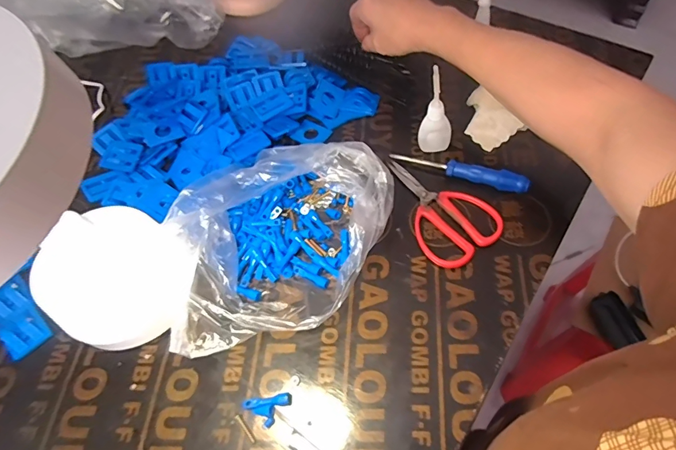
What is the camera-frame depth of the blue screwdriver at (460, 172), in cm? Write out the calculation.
Edges: (394, 154), (527, 191)
True size across the line of sight ≈ 15.0 cm
Size in the image = √((527 - 394)² + (191 - 154)²) = 138 px
Focal length ≈ 420 px
Depth = focal length · true size / size in the image = 420 · 15.0 / 138 = 45.7 cm
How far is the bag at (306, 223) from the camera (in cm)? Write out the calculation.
Edges: (162, 223), (388, 223)
True size across the line of sight ≈ 20.8 cm
Size in the image = 388 - 162 = 226 px
Depth = focal length · true size / size in the image = 420 · 20.8 / 226 = 38.7 cm
